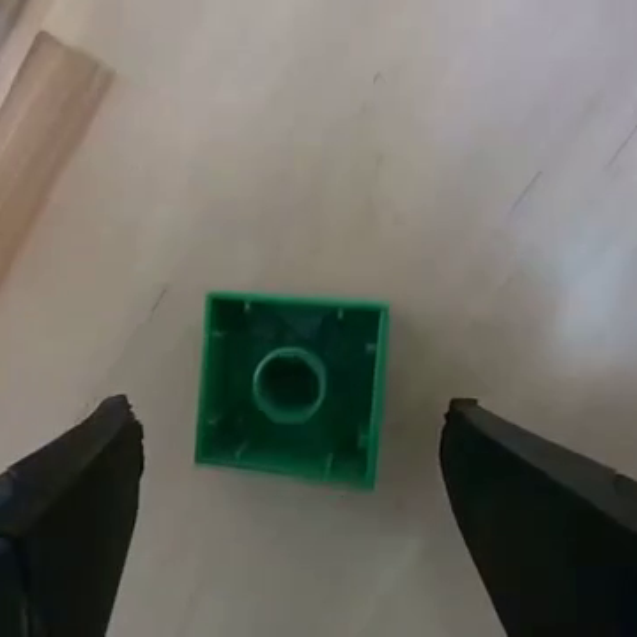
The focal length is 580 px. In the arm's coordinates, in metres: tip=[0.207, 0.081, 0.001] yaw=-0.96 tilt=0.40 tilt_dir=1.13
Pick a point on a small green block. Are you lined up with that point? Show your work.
Small green block: pixel (292, 388)
Where the gripper would land: (299, 417)
Error right in the image ≈ -0.002 m
Error up in the image ≈ 0.006 m
Image right, in the arm's axes = (cos(yaw), sin(yaw)) = (cos(-0.96), sin(-0.96)) = (0.574, -0.819)
Image up, in the arm's axes = (-sin(yaw), cos(yaw)) = (0.819, 0.574)
Move = error right × image right + error up × image up = -0.002 × (0.574, -0.819) + 0.006 × (0.819, 0.574) = (0.004, 0.005) m
New position = tip + move = (0.207, 0.081) + (0.004, 0.005) = (0.211, 0.086) m
Distance to move = √(0.004² + 0.005²) = 0.006 m
Lined up (within 0.02 m)? 0.006 < 0.02, so yes
